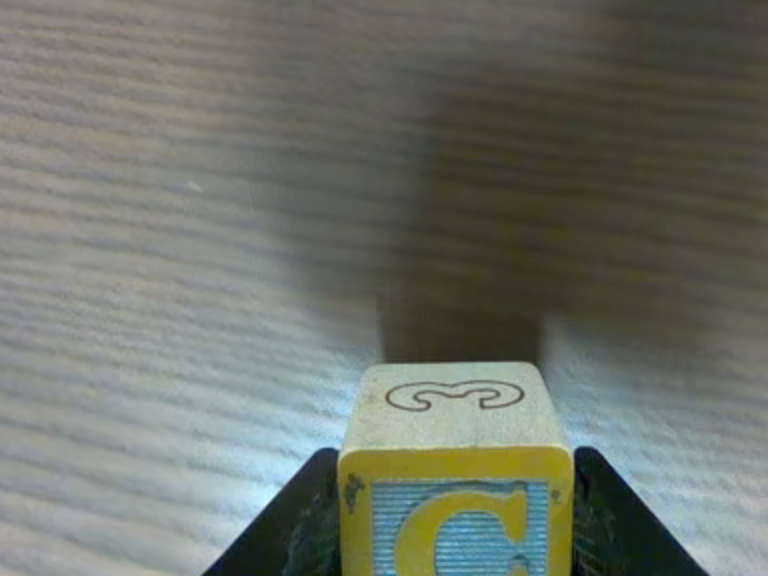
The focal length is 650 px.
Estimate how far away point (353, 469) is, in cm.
7.8
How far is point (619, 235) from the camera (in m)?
0.121
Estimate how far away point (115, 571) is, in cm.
13.9
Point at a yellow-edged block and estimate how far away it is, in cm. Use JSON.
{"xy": [455, 461], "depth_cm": 7.7}
